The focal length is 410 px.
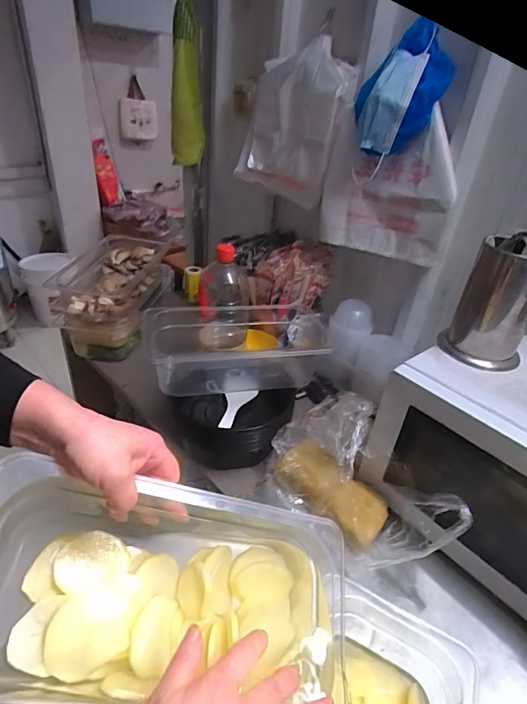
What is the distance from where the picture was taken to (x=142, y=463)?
357 mm

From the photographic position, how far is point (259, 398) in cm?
81.2

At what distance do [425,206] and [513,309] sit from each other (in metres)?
0.315

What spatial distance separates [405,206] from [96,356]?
2.481ft

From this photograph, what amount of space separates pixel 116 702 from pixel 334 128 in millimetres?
973

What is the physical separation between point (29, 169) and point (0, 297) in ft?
2.390

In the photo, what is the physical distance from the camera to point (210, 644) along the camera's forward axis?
0.353 meters

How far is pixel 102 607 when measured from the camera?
361 millimetres

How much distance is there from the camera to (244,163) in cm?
108.9

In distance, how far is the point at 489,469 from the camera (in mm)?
676

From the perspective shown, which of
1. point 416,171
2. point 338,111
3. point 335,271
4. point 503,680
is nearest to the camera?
point 503,680

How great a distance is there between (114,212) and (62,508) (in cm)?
261.3

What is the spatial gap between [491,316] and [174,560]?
543mm

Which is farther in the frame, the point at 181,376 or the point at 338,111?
the point at 338,111

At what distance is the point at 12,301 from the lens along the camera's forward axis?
223.1 cm

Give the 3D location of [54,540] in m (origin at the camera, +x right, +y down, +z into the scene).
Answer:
(-0.194, 0.175, 0.380)

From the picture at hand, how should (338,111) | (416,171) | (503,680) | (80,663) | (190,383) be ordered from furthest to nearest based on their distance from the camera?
(338,111) > (416,171) > (190,383) > (503,680) > (80,663)

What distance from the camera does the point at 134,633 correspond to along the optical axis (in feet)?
1.157

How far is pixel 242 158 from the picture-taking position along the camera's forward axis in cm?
109.1

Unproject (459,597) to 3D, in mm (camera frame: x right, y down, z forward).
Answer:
(276, 345, 575)

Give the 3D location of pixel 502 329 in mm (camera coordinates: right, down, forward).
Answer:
(349, -32, 600)

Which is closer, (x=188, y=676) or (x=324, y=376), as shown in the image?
(x=188, y=676)

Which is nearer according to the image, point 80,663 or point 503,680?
point 80,663
